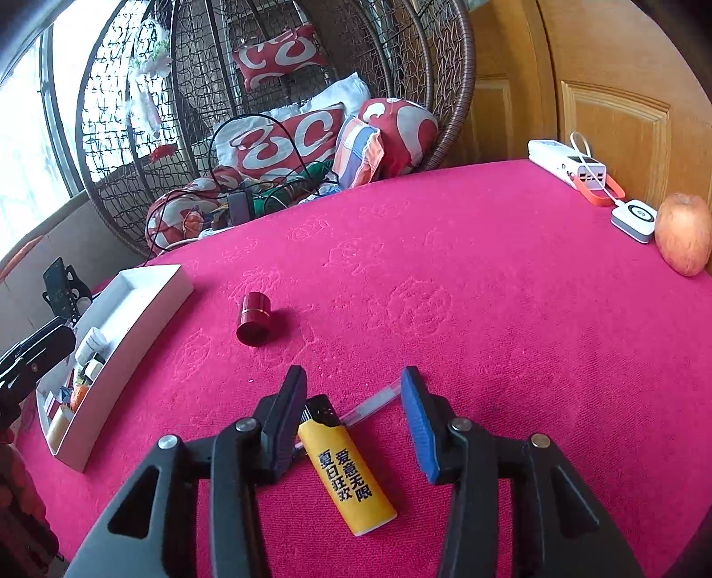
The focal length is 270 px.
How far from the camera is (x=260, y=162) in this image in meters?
0.732

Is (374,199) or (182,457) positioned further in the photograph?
(374,199)

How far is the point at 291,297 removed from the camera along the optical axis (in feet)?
0.839

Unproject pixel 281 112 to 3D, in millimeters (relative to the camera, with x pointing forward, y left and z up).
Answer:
(804, 260, 682)

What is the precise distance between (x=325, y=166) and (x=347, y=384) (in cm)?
63.8

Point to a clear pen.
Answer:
[371,407]

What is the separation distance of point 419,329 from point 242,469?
15.2cm

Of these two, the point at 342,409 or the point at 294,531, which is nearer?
the point at 294,531

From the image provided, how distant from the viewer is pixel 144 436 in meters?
0.170

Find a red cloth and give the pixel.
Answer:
[489, 311]

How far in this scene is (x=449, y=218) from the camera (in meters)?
0.284

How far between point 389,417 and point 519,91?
2.008ft

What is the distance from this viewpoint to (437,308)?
197 millimetres

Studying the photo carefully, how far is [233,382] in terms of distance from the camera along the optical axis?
0.196 m

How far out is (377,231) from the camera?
30.1 cm

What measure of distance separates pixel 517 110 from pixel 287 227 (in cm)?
52.6

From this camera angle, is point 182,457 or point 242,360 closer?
point 182,457

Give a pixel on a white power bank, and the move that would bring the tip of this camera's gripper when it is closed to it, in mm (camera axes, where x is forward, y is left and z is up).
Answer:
(567, 162), offset (137, -307, 235)

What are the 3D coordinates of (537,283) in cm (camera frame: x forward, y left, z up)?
(18.3, -14.7, 1.3)

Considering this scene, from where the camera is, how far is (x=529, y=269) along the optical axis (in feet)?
0.647

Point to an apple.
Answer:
(685, 233)
